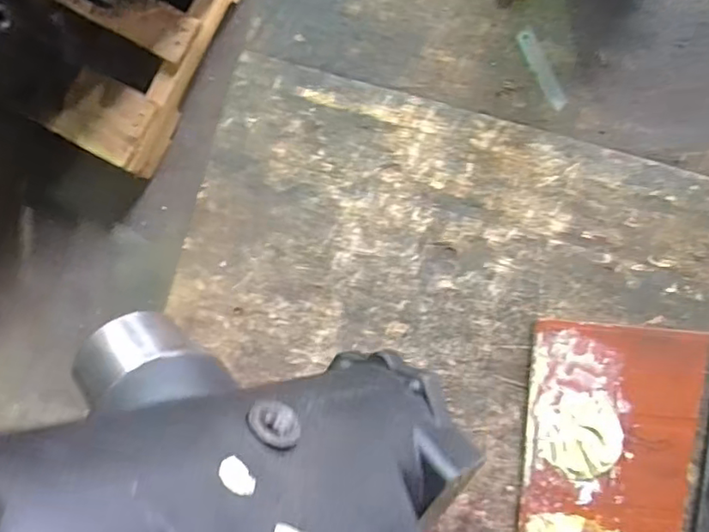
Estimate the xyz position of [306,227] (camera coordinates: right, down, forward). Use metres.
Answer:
(-0.056, -0.044, 0.661)

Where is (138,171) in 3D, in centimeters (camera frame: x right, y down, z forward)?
(-41.5, -18.2, 111.0)

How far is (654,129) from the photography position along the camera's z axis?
0.645 m

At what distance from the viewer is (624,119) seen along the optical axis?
644 millimetres

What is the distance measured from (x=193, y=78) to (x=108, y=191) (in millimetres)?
283

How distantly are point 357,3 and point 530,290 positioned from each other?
38.2 cm

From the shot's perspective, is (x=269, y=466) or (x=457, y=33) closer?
(x=269, y=466)

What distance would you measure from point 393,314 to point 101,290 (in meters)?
0.812

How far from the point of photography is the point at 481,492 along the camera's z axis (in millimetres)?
647

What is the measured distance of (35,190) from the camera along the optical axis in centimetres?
113.2

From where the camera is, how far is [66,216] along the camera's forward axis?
116.7 cm

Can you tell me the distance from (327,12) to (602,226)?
0.395 m

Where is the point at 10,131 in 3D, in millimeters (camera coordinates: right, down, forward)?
(-631, -247, 1060)

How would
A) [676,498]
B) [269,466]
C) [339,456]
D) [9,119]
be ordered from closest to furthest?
[269,466], [339,456], [676,498], [9,119]

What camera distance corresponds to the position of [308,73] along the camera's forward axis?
26.07 inches

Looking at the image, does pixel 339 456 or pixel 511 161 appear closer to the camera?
pixel 339 456

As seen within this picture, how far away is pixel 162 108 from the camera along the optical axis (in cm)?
108.3

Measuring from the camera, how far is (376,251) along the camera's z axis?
65.8 cm

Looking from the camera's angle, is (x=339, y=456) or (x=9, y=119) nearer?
(x=339, y=456)

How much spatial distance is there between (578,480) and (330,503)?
1.198ft

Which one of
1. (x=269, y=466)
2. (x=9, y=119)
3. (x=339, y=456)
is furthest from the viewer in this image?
(x=9, y=119)

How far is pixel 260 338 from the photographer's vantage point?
66.8 cm

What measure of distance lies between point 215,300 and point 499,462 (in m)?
0.369
